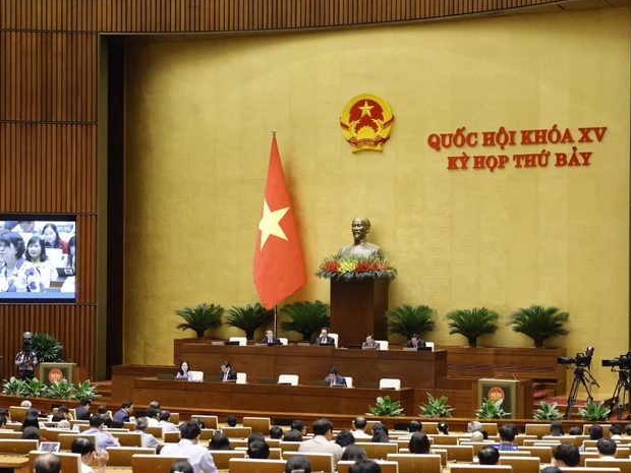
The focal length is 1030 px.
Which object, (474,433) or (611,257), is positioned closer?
(474,433)

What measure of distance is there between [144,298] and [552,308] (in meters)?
8.30

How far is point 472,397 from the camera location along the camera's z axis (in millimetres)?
14743

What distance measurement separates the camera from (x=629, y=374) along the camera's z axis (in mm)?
14762

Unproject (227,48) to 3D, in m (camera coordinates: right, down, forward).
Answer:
(-1.75, -3.74, 20.70)

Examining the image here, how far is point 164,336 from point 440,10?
27.4 ft

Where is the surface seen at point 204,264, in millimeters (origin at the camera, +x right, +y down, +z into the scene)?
(-2229, 572, 20682)

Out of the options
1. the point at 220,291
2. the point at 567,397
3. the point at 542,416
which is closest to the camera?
the point at 542,416

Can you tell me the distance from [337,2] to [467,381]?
316 inches

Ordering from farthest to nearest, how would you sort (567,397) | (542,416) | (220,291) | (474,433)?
(220,291) > (567,397) > (542,416) > (474,433)

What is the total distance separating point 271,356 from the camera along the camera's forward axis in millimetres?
16735

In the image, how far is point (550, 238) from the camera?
59.7ft

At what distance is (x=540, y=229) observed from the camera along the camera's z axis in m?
18.3

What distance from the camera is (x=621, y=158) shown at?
1758 cm

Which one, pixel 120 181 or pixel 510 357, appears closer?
pixel 510 357

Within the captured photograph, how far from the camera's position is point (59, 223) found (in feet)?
64.5

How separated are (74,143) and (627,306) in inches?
417

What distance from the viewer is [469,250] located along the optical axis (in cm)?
1879

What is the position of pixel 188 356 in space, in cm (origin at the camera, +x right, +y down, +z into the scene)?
(-212, 201, 1727)

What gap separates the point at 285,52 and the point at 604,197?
266 inches

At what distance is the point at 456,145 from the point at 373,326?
3671mm

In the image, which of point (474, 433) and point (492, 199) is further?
point (492, 199)

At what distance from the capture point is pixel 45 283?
19491mm
